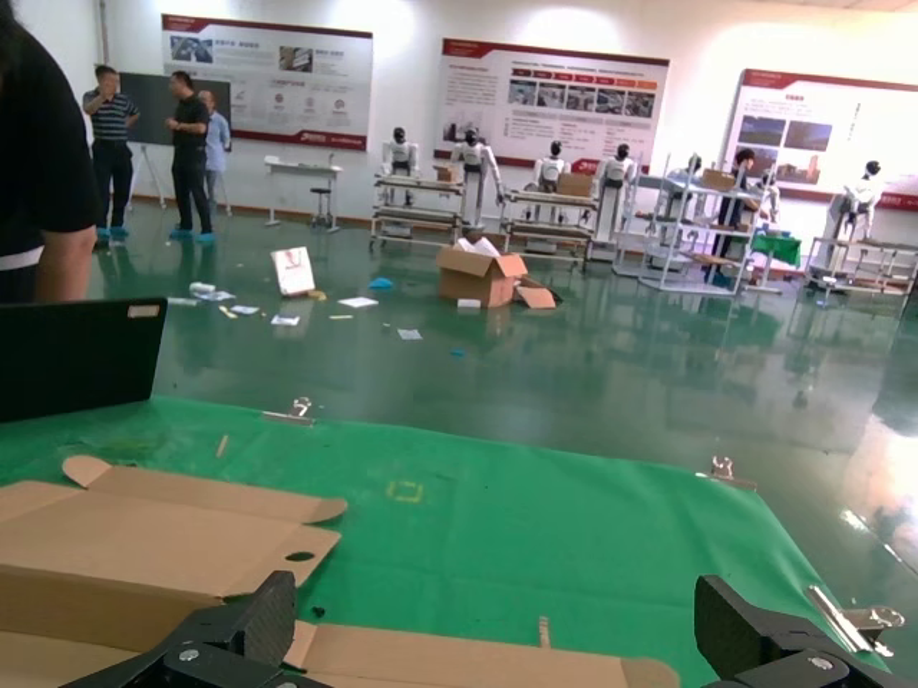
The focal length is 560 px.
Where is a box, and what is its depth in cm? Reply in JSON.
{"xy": [469, 275], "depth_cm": 426.2}
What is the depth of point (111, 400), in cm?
75.5
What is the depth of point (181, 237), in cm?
545.5
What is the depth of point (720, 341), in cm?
390.7
